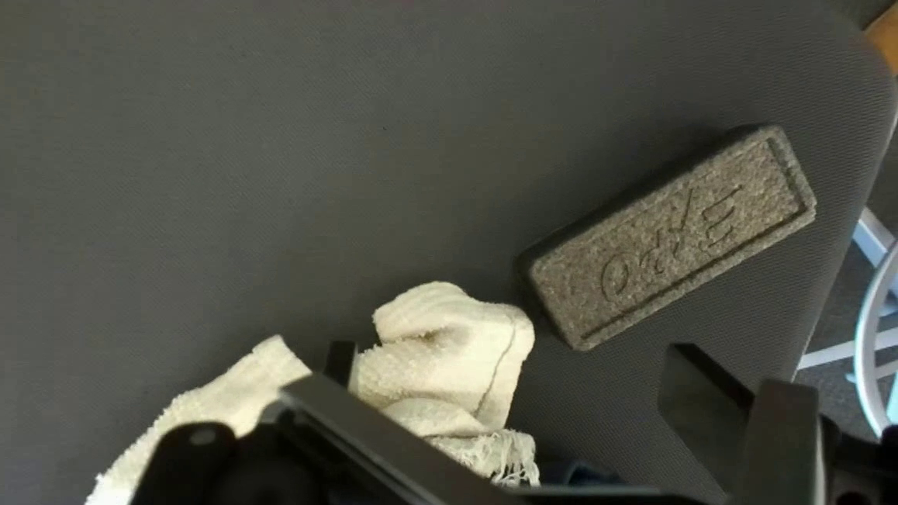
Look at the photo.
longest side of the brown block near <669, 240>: 13.0 centimetres.
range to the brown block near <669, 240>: 25.6 centimetres.
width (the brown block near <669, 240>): 5.0 centimetres.
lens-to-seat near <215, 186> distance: 25.1 centimetres.
